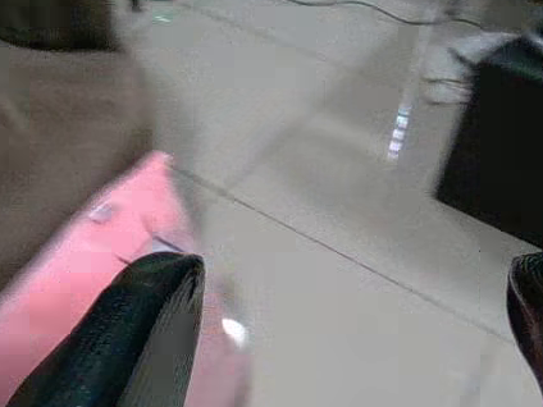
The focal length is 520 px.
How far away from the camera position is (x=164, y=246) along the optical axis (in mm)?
507

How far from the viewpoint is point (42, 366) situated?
0.065 m

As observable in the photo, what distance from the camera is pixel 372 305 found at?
83.6 cm

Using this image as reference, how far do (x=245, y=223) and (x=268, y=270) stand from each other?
0.115 m

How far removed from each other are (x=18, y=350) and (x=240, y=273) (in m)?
0.488

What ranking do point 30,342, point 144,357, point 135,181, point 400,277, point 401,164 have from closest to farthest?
point 144,357
point 30,342
point 135,181
point 400,277
point 401,164

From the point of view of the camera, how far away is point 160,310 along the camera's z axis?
7.4cm

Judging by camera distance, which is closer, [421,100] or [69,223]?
[69,223]

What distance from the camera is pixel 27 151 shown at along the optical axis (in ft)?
1.777

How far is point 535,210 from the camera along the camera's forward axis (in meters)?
0.876

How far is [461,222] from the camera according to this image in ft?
3.162

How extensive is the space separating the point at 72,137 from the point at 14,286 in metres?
0.186

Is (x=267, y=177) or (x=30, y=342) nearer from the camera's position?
(x=30, y=342)

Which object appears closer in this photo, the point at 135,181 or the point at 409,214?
the point at 135,181

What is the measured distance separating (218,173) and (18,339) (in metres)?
0.659

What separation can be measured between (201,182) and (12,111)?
48.1cm

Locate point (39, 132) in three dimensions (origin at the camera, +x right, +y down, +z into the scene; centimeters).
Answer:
(-23.8, -7.2, 56.1)

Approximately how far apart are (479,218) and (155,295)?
0.977 metres

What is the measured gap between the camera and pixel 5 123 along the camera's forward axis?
557mm

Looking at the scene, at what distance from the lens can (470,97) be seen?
0.843 metres

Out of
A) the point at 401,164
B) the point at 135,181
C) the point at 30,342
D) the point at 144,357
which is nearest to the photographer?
the point at 144,357

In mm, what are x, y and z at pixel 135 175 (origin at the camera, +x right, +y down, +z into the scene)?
(-132, -26, 522)

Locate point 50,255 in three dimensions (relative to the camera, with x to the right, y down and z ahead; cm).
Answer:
(-18.9, 4.5, 46.4)
